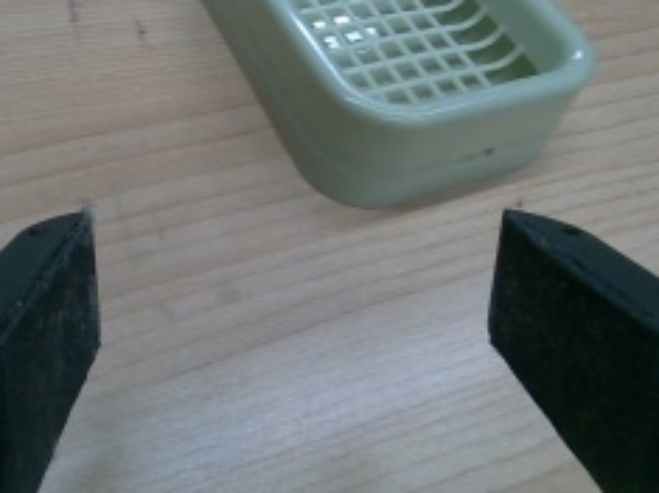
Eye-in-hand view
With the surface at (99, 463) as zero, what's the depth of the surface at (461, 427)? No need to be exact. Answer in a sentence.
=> Behind the surface at (99, 463), at a greater camera distance, sits the surface at (461, 427), by 24 millimeters.
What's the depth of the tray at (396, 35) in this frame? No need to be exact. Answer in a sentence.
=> The tray at (396, 35) has a depth from the camera of 193 millimeters.
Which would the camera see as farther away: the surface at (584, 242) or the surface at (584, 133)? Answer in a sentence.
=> In this photo, of the surface at (584, 242) and the surface at (584, 133), the more distant one is the surface at (584, 133).
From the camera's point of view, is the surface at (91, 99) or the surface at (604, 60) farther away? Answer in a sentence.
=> Checking the surface at (604, 60) against the surface at (91, 99), the farther from the camera turns out to be the surface at (604, 60).
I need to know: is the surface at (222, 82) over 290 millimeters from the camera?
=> No
